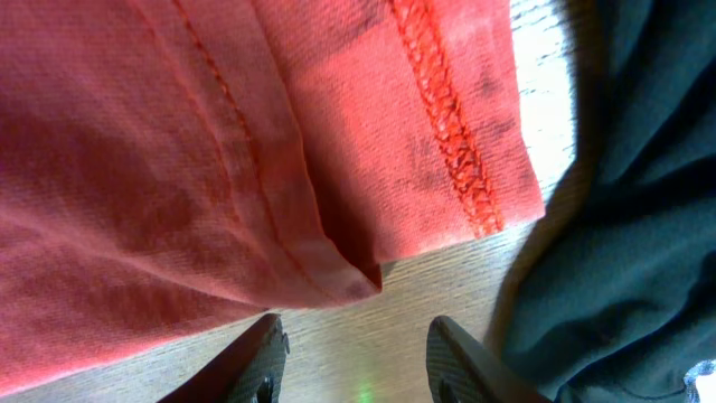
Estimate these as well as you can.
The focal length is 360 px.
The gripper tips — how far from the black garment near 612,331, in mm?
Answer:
76
